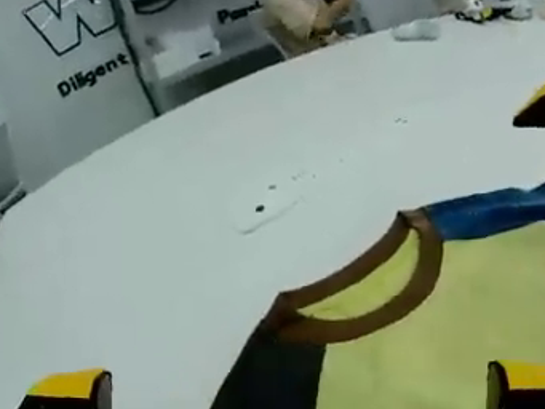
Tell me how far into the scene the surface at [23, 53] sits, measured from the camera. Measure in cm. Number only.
166.5
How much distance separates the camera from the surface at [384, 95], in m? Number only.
0.513
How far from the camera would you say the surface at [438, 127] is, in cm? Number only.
38.1
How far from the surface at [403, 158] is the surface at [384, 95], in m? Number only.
0.216
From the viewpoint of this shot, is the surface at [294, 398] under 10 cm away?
no
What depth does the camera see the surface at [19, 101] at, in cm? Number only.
176.1
